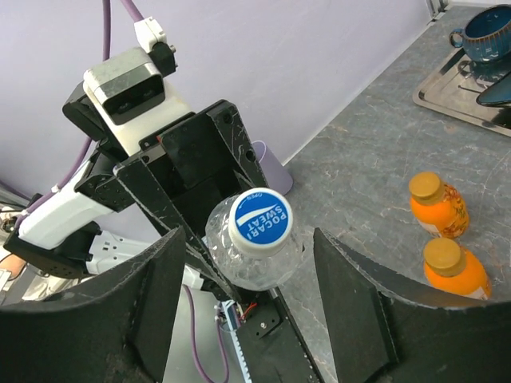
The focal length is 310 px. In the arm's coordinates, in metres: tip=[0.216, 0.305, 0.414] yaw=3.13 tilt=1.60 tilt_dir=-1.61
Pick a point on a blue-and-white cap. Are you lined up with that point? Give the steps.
Blue-and-white cap: pixel (261, 213)
Where the gripper would land if it went straight down: (249, 235)
Gap right in the picture ≈ 0.011 m
Gap up in the picture ≈ 0.004 m
Picture right, in the arm's axes = (cos(yaw), sin(yaw)) = (cos(3.13), sin(3.13)) = (-1.000, 0.012)
Picture up, in the arm's axes = (-sin(yaw), cos(yaw)) = (-0.012, -1.000)
Move = gap right · picture right + gap up · picture up = 0.011 · (-1.000, 0.012) + 0.004 · (-0.012, -1.000) = (-0.011, -0.004) m
Target = tip + move = (0.216, 0.305) + (-0.011, -0.004) = (0.205, 0.301) m
Length of the move = √((-0.011)² + (-0.004)²) = 0.012 m
Lined up (within 0.02 m)? 0.012 < 0.02, so yes
